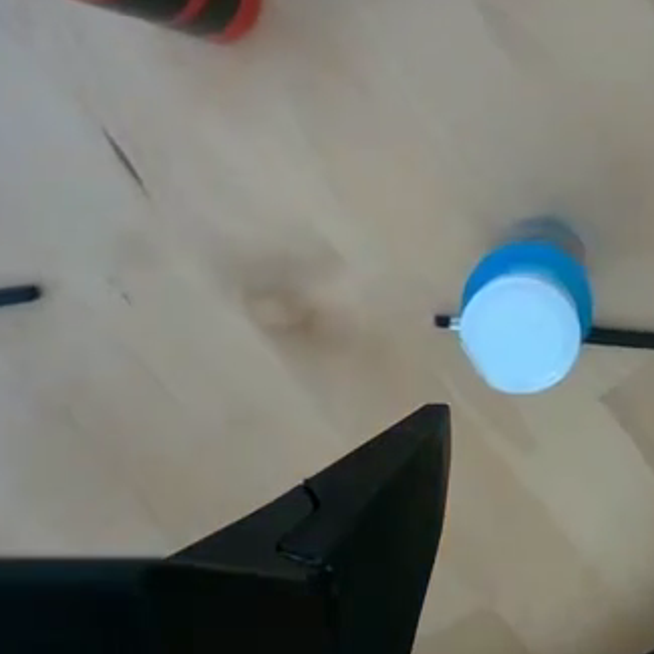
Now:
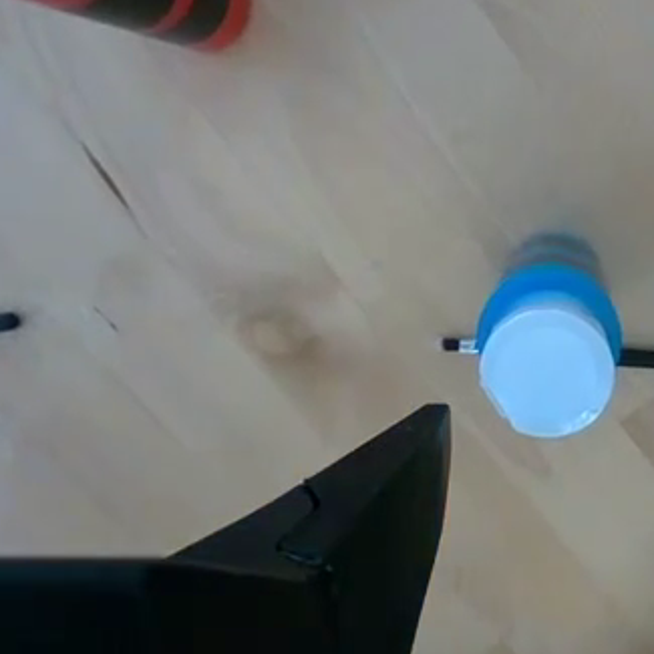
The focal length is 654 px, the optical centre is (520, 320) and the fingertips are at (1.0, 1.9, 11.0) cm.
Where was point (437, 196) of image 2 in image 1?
[431, 181]
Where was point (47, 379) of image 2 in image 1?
[63, 350]
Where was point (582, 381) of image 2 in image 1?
[550, 343]
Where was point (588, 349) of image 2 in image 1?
[557, 314]
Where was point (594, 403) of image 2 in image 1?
[562, 365]
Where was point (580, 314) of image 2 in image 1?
[552, 284]
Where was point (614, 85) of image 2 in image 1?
[599, 82]
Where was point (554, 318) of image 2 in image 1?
[528, 286]
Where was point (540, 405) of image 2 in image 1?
[513, 363]
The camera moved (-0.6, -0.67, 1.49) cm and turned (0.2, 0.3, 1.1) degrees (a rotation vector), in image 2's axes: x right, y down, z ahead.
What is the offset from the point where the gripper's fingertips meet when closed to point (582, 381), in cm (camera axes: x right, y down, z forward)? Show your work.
In image 1: (550, 343)
Lens distortion: small
Corrected for the turn = (550, 343) rotated by (-0.2, -0.3, -1.1) degrees = (547, 345)
Shift in y = 345 − 381 = -36 px
Pixels from centre = 345 − 320 = 25 px
Depth = (focal length × move down − pixels from centre × move ahead) ÷ shift = (654 × (-0.67) − 25 × 1.49) ÷ (-36) = (-438.18 − 37.25) ÷ (-36) = -475.43 ÷ (-36) = 13.2 cm
Right of the camera = (x − centre x) × depth ÷ focal length = (582 − 520) × 13.2 ÷ 654 = 1.3 cm
Down from the camera = (y − centre y) × depth ÷ focal length = (381 − 320) × 13.2 ÷ 654 = 1.2 cm
From the fingertips = (right, down, depth) − fingertips = (1.3, 1.2, 13.2) − (1.0, 1.9, 11.0) = (0.3, -0.7, 2.2) cm
Would the fingertips close on that exact spot? no
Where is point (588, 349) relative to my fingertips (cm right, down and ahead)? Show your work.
In image 1: (557, 314)
Lens distortion: small
Corrected for the turn = (557, 314) rotated by (-0.2, -0.3, -1.1) degrees = (553, 316)
Shift in x = 553 − 588 = -35 px
Pixels from centre = 553 − 520 = 33 px
Depth = (focal length × move right − pixels from centre × move ahead) ÷ shift = (654 × (-0.6) − 33 × 1.49) ÷ (-35) = (-392.4 − 49.17) ÷ (-35) = -441.57 ÷ (-35) = 12.6 cm
Right of the camera = (x − centre x) × depth ÷ focal length = (588 − 520) × 12.6 ÷ 654 = 1.3 cm
Down from the camera = (y − centre y) × depth ÷ focal length = (349 − 320) × 12.6 ÷ 654 = 0.6 cm
From the fingertips = (right, down, depth) − fingertips = (1.3, 0.6, 12.6) − (1.0, 1.9, 11.0) = (0.3, -1.3, 1.6) cm
Would the fingertips close on that exact spot? no
